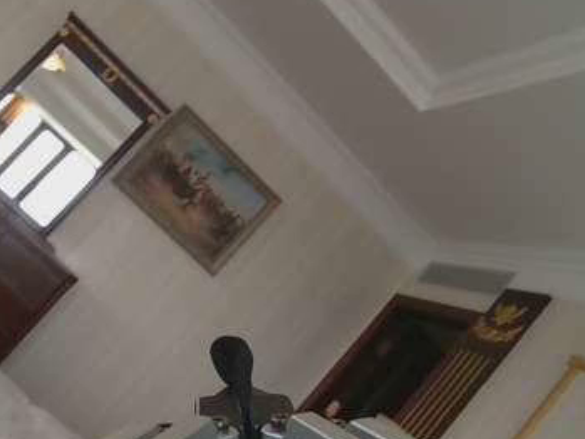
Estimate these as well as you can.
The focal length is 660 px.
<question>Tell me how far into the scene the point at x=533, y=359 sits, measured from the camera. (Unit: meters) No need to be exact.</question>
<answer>3.0</answer>
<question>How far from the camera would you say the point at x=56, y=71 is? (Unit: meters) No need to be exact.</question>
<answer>3.4</answer>
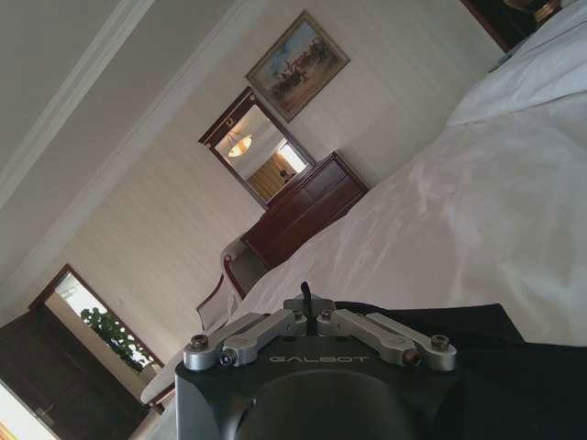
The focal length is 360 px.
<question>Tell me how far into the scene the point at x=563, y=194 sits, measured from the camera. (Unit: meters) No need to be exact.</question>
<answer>0.4</answer>
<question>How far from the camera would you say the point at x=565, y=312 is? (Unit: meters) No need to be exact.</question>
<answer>0.3</answer>
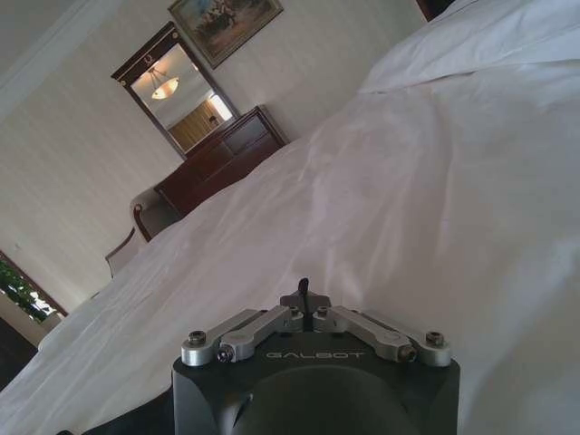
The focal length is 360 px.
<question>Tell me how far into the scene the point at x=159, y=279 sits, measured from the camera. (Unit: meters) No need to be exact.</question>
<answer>0.7</answer>
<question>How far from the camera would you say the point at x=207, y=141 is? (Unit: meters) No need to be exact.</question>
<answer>3.1</answer>
